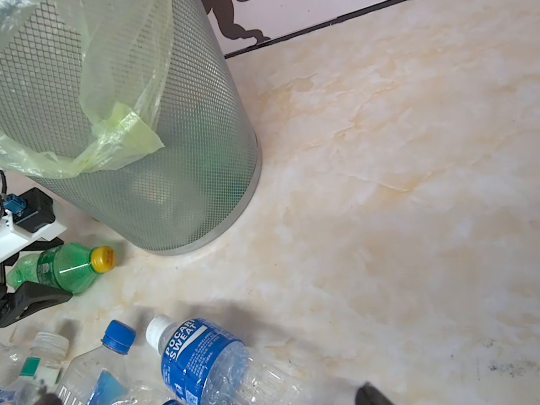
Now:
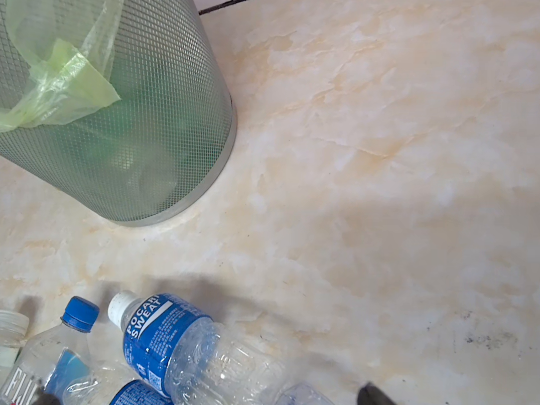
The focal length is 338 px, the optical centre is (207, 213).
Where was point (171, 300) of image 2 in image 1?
[205, 325]
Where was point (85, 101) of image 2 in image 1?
[135, 149]
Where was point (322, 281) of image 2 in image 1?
[347, 309]
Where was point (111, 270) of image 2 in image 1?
[145, 296]
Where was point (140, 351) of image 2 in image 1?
[177, 372]
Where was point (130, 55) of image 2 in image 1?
[172, 108]
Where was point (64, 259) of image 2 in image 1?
[101, 285]
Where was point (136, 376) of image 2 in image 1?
[173, 396]
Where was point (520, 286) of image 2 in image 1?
out of view
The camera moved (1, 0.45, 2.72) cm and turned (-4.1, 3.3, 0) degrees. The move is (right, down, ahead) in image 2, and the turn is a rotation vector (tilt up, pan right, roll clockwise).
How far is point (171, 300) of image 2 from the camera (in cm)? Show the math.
Same point in image 1: (205, 325)
Lens distortion: small, but non-square pixels can throw off triangulation
Depth ≈ 27.0 cm
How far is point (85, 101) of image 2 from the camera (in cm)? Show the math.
Same point in image 1: (135, 149)
Lens distortion: small, but non-square pixels can throw off triangulation
Depth ≈ 22.1 cm
